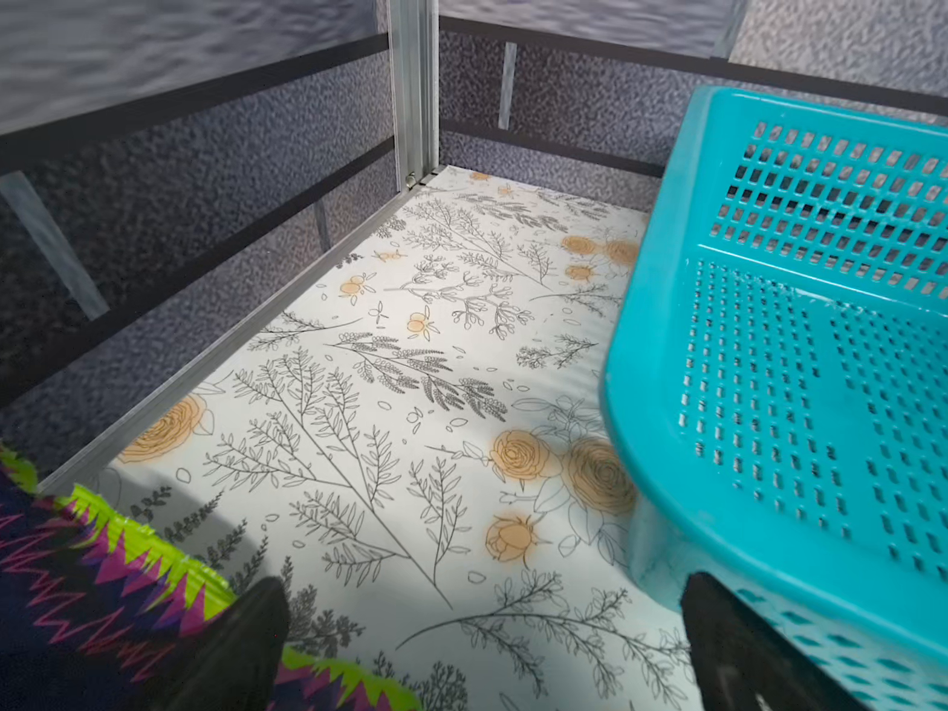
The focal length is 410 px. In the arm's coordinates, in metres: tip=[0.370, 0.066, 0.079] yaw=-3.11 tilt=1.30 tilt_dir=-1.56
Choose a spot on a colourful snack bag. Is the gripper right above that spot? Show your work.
Colourful snack bag: at (51, 566)
Going straight down, the gripper lands at: (465, 668)
Offset right in the picture: about -0.124 m
Offset up in the picture: about 0.013 m
Picture right, in the arm's axes = (cos(yaw), sin(yaw)) = (cos(-3.11), sin(-3.11)) = (-1.000, -0.032)
Picture up, in the arm's axes = (-sin(yaw), cos(yaw)) = (0.032, -1.000)
Move = offset right * picture right + offset up * picture up = -0.124 * (-1.000, -0.032) + 0.013 * (0.032, -1.000) = (0.124, -0.009) m
Target = tip + move = (0.370, 0.066) + (0.124, -0.009) = (0.494, 0.057) m
Length of the move = sqrt(0.124^2 + (-0.009)^2) = 0.124 m
Lined up (within 0.02 m)? 0.124 >= 0.02, so no
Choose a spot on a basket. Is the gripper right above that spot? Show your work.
Basket: at (834, 376)
Going straight down, the gripper lands at: (465, 668)
Offset right in the picture: about 0.219 m
Offset up in the picture: about 0.139 m
Picture right, in the arm's axes = (cos(yaw), sin(yaw)) = (cos(-3.11), sin(-3.11)) = (-1.000, -0.032)
Picture up, in the arm's axes = (-sin(yaw), cos(yaw)) = (0.032, -1.000)
Move = offset right * picture right + offset up * picture up = 0.219 * (-1.000, -0.032) + 0.139 * (0.032, -1.000) = (-0.215, -0.146) m
Target = tip + move = (0.370, 0.066) + (-0.215, -0.146) = (0.155, -0.080) m
Length of the move = sqrt((-0.215)^2 + (-0.146)^2) = 0.260 m
Lined up (within 0.02 m)? 0.260 >= 0.02, so no
